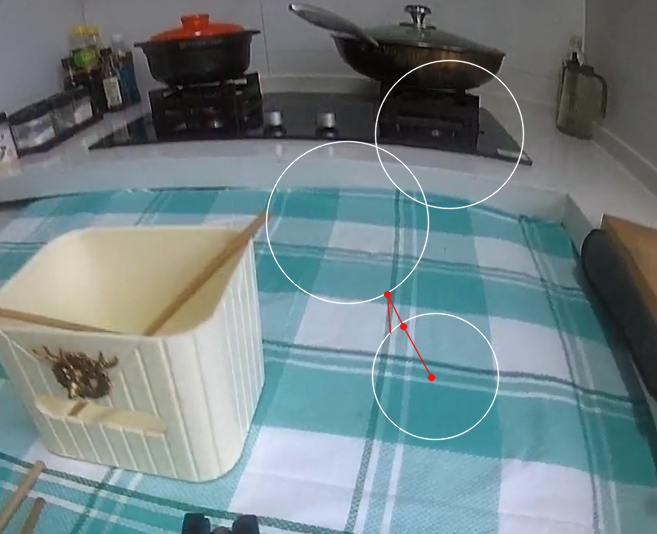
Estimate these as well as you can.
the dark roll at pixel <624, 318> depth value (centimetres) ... 41.9
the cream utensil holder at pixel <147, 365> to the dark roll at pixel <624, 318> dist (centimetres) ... 43.0
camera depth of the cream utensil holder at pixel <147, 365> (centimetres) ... 23.7
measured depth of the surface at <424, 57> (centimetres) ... 75.2
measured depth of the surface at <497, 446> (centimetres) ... 32.6
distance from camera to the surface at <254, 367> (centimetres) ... 33.8
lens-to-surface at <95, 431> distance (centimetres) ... 27.3
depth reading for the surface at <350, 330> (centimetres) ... 43.7
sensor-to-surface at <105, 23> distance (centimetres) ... 111.7
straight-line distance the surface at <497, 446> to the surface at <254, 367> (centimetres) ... 18.7
